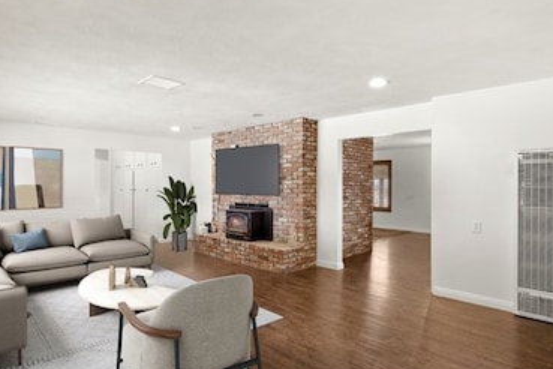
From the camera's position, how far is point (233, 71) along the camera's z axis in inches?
137

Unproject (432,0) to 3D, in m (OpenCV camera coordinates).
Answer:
(0.91, -1.09, 2.21)

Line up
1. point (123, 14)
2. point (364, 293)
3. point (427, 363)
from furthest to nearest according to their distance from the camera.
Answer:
1. point (364, 293)
2. point (427, 363)
3. point (123, 14)

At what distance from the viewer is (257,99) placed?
4.68m

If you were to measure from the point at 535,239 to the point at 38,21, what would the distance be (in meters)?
4.75

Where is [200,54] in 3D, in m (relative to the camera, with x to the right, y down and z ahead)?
(-0.65, -1.09, 3.03)

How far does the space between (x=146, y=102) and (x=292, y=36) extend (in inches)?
108

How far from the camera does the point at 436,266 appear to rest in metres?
4.70

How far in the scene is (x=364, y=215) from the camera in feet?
25.1

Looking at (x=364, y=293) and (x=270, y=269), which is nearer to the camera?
(x=364, y=293)

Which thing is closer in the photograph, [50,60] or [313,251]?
[50,60]

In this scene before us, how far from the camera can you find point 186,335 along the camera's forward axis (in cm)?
203

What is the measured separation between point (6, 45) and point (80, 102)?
201 centimetres

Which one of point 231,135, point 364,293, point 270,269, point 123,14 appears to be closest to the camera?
point 123,14

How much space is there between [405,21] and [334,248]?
423 centimetres

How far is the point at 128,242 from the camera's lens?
5.60 m

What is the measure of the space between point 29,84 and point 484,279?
551 centimetres

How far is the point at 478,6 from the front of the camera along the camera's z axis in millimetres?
2296

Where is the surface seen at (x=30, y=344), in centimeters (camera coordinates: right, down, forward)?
(-213, 137, 307)

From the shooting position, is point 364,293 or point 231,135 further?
point 231,135

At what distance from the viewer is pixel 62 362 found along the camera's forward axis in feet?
9.14

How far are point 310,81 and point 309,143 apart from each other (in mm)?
2297

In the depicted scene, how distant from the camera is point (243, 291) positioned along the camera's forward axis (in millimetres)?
2213
